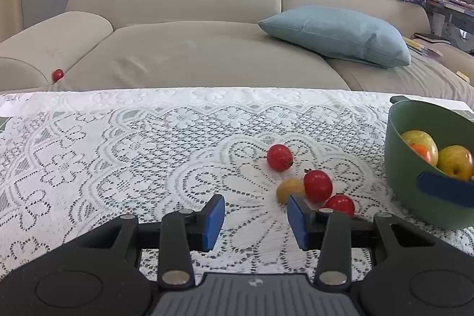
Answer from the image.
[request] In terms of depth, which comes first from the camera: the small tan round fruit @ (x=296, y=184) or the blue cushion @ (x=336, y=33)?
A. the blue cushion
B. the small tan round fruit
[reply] B
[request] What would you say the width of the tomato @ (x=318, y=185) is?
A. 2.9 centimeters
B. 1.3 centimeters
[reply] A
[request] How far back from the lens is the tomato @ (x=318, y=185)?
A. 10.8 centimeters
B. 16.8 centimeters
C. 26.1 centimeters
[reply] C
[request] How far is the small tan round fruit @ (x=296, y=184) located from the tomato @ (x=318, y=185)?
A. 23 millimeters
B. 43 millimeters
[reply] A
